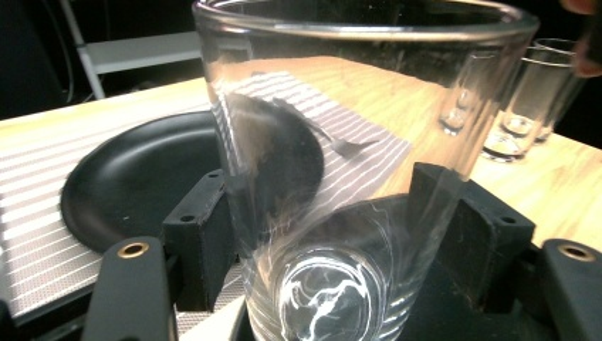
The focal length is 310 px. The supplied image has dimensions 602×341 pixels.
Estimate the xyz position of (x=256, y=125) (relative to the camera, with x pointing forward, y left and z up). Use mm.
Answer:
(57, 8, 8)

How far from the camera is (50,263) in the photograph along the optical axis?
21.7 cm

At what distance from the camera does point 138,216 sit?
24.4 centimetres

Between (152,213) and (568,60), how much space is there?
15.90 inches

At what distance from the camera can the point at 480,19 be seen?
0.074m

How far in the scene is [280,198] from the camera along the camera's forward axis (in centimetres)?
6.5

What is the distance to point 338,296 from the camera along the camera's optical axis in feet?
0.256

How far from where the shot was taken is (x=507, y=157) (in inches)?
13.41

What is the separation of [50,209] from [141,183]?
0.242 feet

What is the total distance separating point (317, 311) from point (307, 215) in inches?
1.23

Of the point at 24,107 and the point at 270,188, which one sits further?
the point at 24,107

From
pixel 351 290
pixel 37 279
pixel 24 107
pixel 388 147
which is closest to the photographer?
pixel 388 147

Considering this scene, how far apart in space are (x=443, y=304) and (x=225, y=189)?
17.4 centimetres

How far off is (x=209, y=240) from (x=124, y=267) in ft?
0.063

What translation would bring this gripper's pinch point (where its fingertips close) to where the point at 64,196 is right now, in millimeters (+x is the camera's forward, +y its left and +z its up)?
(121, 192, -13)

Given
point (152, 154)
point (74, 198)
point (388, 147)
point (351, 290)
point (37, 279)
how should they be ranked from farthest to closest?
point (152, 154) > point (74, 198) > point (37, 279) > point (351, 290) > point (388, 147)

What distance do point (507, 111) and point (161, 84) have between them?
6.807 ft

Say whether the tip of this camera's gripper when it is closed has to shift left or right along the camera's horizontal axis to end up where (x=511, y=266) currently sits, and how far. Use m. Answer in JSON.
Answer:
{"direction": "right", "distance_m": 0.036}

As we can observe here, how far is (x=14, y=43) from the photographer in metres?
1.165

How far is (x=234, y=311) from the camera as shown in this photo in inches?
7.67

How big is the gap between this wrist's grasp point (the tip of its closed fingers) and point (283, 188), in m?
0.052

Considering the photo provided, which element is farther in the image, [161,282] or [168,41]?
[168,41]

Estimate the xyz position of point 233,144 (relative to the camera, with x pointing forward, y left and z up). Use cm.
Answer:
(6.4, 1.4, 0.6)

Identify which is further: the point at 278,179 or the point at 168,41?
the point at 168,41

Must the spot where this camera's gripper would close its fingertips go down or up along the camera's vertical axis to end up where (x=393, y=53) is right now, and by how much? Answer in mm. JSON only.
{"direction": "up", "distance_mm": 24}

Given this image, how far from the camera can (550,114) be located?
322mm

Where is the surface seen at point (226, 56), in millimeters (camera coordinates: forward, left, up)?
(52, 13, 20)
